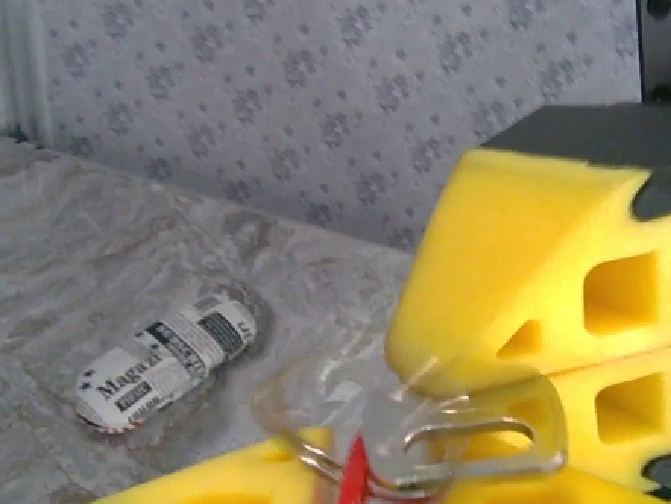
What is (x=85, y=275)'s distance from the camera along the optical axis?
595 millimetres

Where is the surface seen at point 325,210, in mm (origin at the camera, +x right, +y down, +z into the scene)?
(-12, -56, 800)

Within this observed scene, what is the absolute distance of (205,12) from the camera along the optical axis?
0.697 meters

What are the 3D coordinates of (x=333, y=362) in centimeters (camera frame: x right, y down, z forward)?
(-0.2, 10.1, 55.2)

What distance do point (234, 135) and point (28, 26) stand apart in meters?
0.286

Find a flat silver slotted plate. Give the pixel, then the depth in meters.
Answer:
[477, 437], 0.076 meters

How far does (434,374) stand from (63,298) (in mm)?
555

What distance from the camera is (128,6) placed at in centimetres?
71.6

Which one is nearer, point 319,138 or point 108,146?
point 319,138

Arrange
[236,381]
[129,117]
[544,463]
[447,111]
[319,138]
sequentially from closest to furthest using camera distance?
[544,463], [236,381], [447,111], [319,138], [129,117]

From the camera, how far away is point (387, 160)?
2.424ft

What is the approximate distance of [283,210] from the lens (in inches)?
32.20

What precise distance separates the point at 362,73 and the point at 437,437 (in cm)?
65.4

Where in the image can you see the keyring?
[295,407]

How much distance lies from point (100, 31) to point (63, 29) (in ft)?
0.174

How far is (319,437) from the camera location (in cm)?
8.4

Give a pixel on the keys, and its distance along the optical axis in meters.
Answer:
(545, 439), 0.073 meters

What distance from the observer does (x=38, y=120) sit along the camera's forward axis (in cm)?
82.9

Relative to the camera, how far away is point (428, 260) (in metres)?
0.090

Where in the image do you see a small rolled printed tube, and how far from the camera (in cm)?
(166, 362), 47.8 cm
